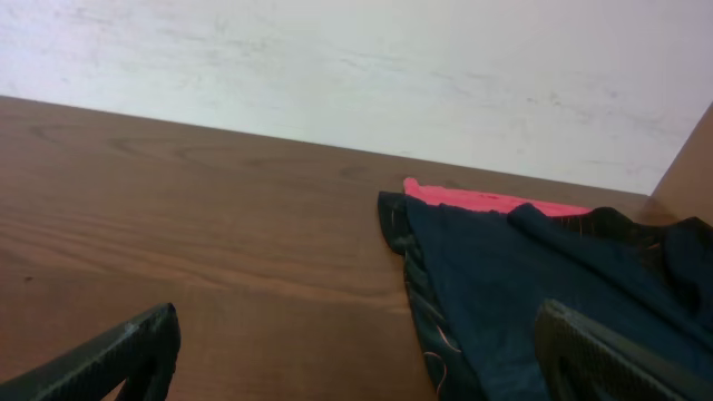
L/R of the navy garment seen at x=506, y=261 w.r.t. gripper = Right.
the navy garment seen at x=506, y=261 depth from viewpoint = 37.9 cm.
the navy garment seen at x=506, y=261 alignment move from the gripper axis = 15.9 cm to the right, then 14.5 cm down.
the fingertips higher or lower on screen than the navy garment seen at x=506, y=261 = Lower.
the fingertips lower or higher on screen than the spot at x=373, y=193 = Lower.
